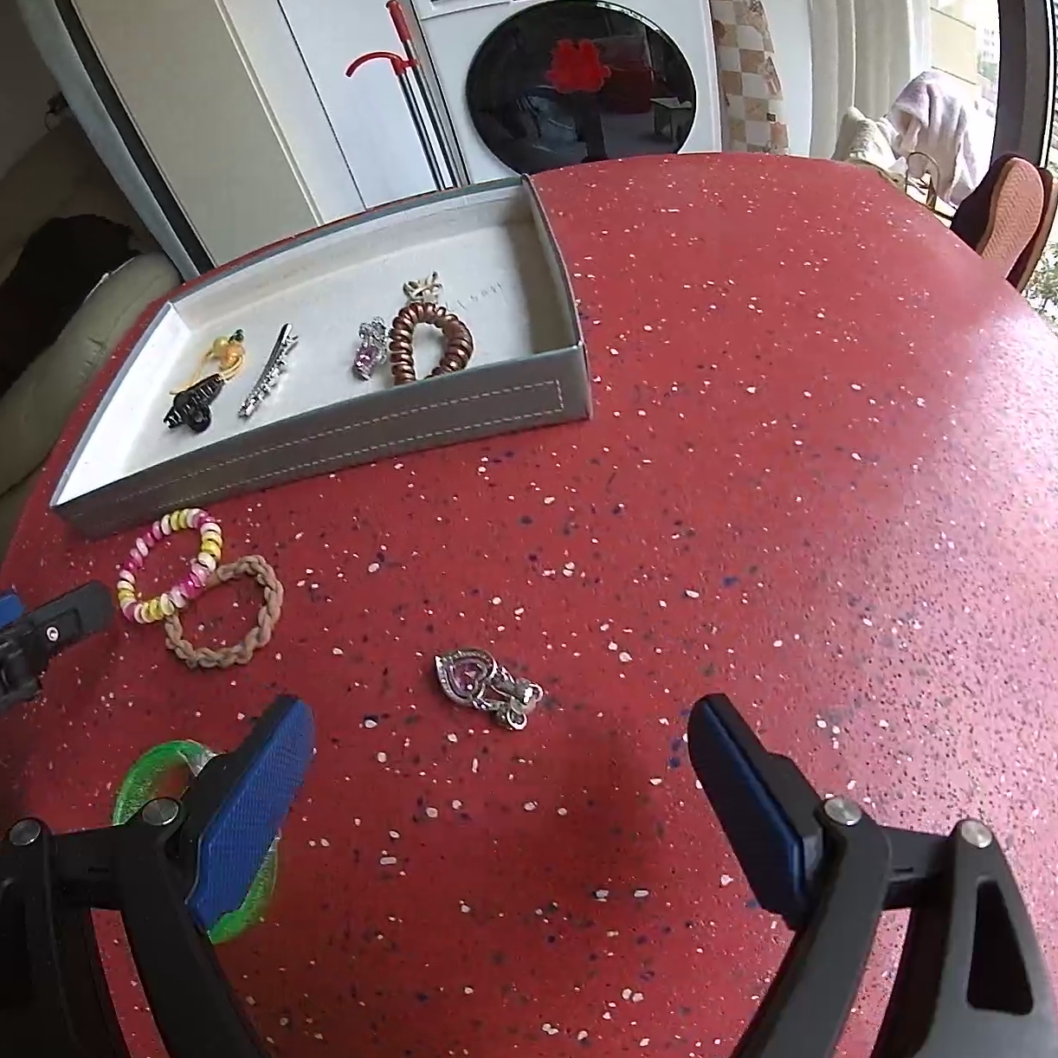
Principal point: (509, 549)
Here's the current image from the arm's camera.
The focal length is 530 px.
If the camera's axes are x right, y up, z backward, what are the coordinates of the heart pendant relative to the camera, in cm?
Answer:
(-0.3, -3.4, -15.3)
